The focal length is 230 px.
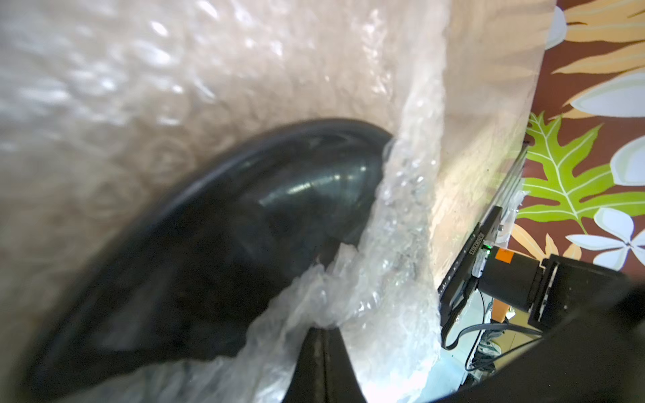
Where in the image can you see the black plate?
(209, 244)

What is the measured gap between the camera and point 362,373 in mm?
108

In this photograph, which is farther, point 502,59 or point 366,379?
point 502,59

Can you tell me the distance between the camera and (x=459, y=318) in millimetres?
294

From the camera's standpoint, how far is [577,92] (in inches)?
14.91

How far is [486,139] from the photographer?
0.235 m

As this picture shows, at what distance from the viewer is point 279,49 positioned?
60mm

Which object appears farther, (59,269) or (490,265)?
(490,265)

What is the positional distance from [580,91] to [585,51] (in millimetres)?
57

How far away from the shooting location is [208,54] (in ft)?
0.165

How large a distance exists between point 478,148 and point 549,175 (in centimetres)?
37.8

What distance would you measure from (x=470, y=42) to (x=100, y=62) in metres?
0.182

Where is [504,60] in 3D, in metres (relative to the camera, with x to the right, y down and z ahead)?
(0.171, -0.120, 0.209)

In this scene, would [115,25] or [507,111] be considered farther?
[507,111]

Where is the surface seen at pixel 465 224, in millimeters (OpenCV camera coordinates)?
(171, 28, 266)

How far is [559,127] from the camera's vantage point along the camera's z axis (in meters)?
0.412

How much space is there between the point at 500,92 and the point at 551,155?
13.37 inches

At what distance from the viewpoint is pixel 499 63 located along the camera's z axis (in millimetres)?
201
